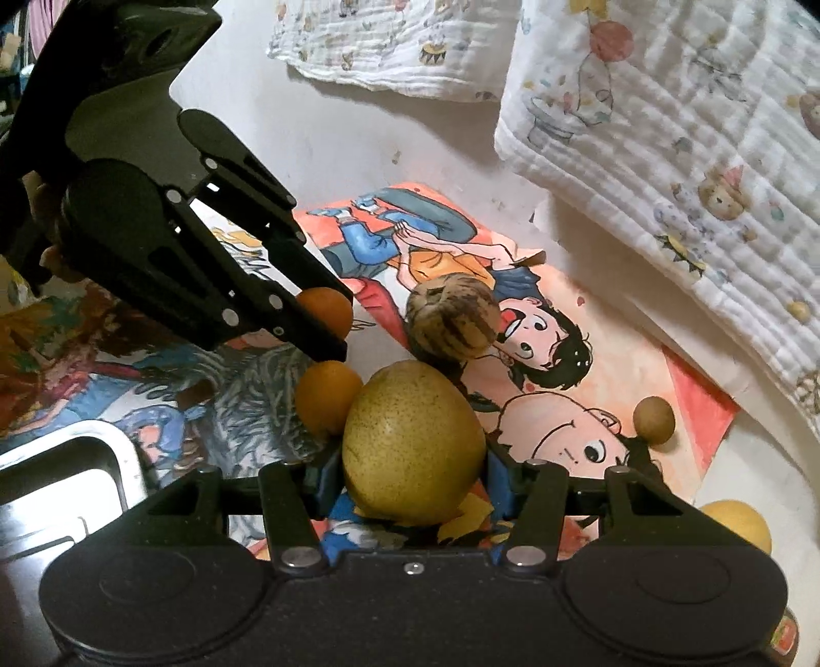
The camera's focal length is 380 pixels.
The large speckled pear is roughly 48 mm across.
